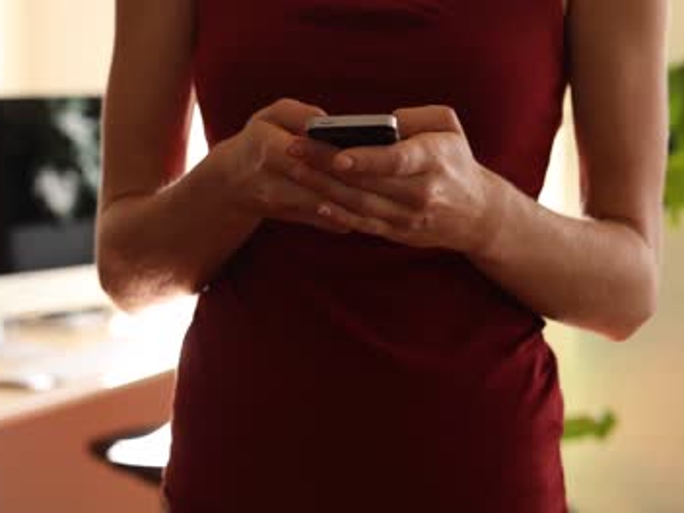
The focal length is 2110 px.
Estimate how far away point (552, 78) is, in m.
1.579
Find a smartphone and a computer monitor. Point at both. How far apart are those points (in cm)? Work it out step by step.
Smartphone: at (354, 131), depth ≈ 140.4 cm
Computer monitor: at (8, 203), depth ≈ 394.7 cm
Gap in the image plane ≈ 58.5 cm
Depth gap = 394.7 − 140.4 = 254.3 cm
Distance = √(gap in the image plane² + depth gap²) = √(58.5² + 254.3²) = 260.9 cm
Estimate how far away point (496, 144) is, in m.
1.570
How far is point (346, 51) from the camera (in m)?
1.556
